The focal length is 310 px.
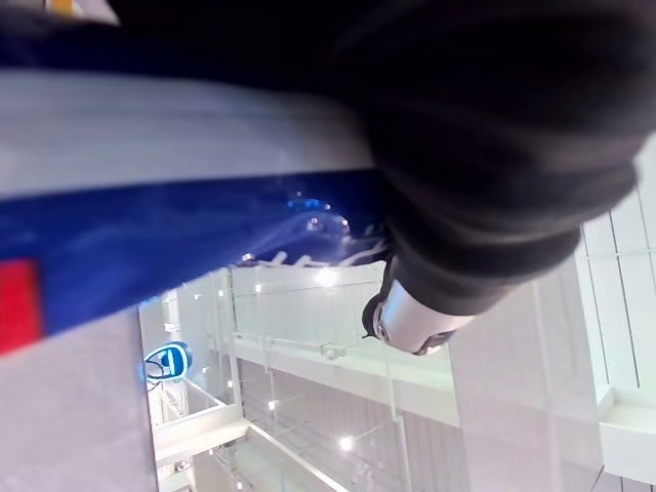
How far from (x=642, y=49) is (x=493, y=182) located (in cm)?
3.2

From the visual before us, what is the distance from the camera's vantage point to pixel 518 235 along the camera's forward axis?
2.88 inches

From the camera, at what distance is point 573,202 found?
0.069 m

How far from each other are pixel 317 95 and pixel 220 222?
3.8cm

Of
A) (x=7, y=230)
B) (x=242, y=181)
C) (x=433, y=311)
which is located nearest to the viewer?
(x=7, y=230)

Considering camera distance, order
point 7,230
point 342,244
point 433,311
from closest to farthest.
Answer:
1. point 7,230
2. point 342,244
3. point 433,311

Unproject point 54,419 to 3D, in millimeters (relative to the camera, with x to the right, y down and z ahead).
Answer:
(-259, 148, 282)

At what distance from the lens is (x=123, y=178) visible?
0.051 m

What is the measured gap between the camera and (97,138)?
0.051m

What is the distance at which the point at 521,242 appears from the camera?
0.077 metres

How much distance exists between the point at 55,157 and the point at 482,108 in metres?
0.075

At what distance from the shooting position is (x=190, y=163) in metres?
0.057

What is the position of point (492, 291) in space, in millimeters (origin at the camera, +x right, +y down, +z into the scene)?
(49, 11, 99)

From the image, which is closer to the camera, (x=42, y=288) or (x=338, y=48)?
(x=42, y=288)

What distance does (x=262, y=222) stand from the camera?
0.225 ft

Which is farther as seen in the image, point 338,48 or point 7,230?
point 338,48

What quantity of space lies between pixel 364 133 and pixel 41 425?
0.383 meters

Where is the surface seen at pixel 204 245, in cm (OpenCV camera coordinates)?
(-2.8, -0.3, 6.6)

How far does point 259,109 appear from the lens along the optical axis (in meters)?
0.063

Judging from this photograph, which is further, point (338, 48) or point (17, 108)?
point (338, 48)

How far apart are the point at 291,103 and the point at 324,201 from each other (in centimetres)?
2.3

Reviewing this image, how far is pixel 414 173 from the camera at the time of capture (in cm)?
7.2
